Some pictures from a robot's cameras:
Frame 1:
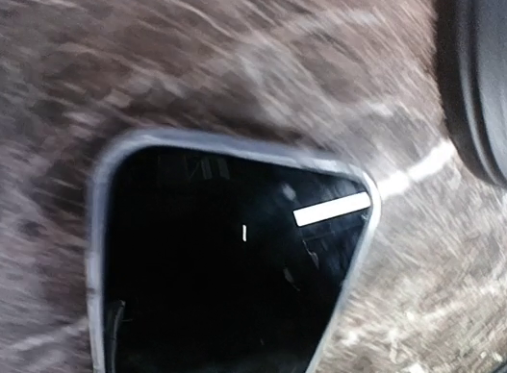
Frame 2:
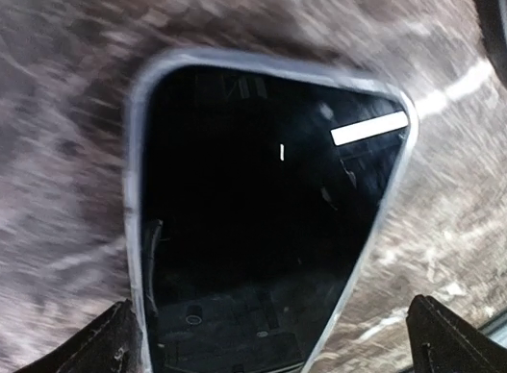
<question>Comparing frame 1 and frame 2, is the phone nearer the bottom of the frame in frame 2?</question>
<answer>no</answer>
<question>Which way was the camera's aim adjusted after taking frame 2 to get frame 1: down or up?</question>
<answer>up</answer>
